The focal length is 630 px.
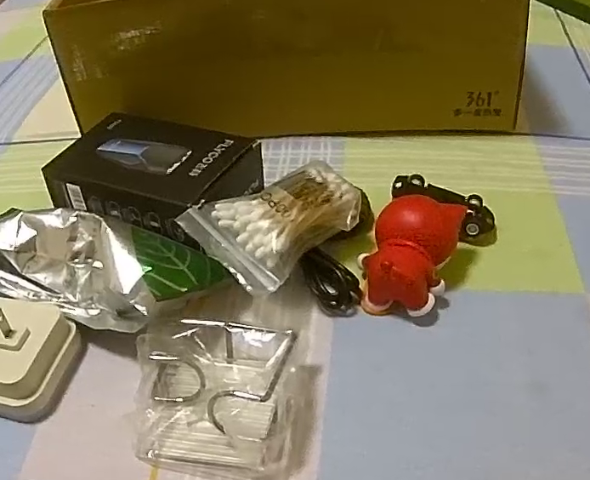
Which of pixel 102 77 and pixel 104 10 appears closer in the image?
pixel 104 10

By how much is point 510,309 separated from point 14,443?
0.276m

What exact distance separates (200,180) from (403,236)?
0.403ft

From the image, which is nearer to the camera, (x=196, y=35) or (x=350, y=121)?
(x=196, y=35)

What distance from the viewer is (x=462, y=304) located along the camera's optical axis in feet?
1.131

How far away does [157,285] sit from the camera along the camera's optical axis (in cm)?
31.6

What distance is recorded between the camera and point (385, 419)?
29.2 cm

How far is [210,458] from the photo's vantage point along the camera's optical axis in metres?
0.272

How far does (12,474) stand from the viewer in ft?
0.910

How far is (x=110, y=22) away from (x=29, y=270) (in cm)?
18.1

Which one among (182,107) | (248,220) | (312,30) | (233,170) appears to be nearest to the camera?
(248,220)

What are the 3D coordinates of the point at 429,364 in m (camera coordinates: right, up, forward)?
(0.069, -0.062, 0.315)

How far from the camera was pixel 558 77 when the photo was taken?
54.1 centimetres

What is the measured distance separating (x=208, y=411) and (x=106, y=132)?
233 millimetres

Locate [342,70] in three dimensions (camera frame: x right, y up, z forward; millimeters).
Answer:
(34, 121, 440)

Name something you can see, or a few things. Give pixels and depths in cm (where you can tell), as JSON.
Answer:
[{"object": "black cable", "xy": [329, 279]}, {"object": "open cardboard box", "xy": [287, 39], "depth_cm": 42.2}]

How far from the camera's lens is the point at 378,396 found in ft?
0.994

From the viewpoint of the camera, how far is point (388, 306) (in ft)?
1.136
